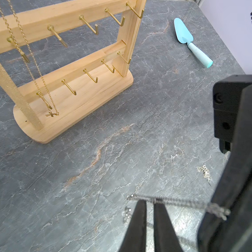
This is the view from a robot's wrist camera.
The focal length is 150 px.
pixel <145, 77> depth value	40.4 centimeters.
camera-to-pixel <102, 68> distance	36.8 centimeters.
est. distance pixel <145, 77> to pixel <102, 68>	11.5 centimeters.
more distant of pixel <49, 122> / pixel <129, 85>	Pixel <129, 85>.
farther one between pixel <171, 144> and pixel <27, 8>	Pixel <27, 8>.
